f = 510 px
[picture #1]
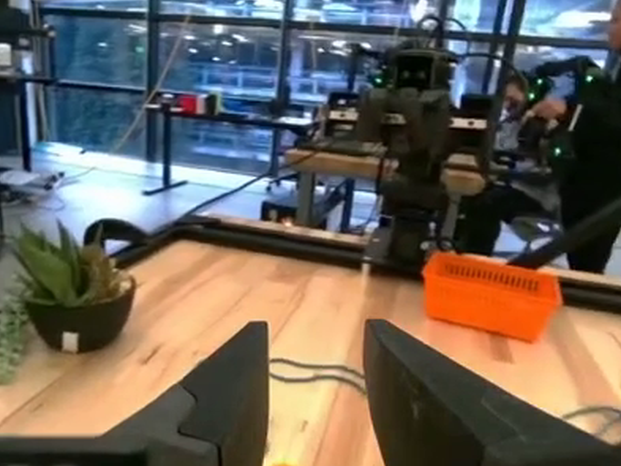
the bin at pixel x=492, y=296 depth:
599 millimetres.
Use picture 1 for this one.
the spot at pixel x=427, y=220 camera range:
755 millimetres.
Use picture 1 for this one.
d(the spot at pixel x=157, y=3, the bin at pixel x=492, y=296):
4884 millimetres.
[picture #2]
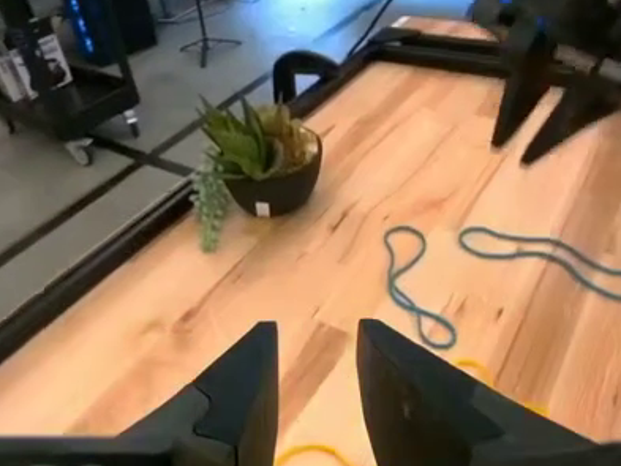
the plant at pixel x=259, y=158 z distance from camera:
443 millimetres.
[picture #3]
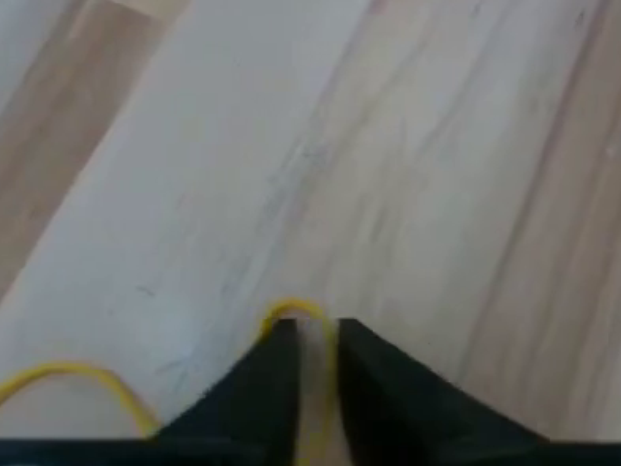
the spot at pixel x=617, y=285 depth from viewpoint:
110 millimetres.
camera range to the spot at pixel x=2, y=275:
109 millimetres.
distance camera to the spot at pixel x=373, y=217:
113 millimetres.
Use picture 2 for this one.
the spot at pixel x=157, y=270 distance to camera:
455 millimetres.
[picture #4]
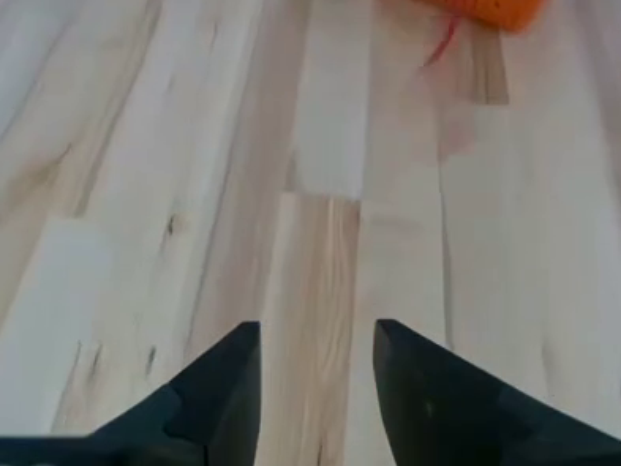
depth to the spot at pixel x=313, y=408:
225 millimetres.
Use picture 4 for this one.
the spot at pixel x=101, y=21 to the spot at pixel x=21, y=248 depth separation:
110 millimetres.
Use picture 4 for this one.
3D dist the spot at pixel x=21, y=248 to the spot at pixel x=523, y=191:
278 millimetres.
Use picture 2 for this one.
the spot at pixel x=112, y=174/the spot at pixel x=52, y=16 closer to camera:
The spot at pixel x=112, y=174.
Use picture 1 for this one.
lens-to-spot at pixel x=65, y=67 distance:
4774 millimetres.
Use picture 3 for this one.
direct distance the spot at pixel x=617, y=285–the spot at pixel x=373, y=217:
52 millimetres.
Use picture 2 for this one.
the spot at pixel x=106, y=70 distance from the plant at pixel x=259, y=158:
2575 millimetres.
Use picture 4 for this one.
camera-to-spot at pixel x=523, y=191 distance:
291 millimetres.
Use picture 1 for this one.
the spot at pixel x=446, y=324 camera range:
626 millimetres.
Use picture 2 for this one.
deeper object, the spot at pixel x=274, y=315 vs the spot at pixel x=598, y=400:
The spot at pixel x=274, y=315.
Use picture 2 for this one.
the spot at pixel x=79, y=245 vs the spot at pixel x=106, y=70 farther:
The spot at pixel x=106, y=70.
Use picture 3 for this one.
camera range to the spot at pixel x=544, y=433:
102 millimetres.
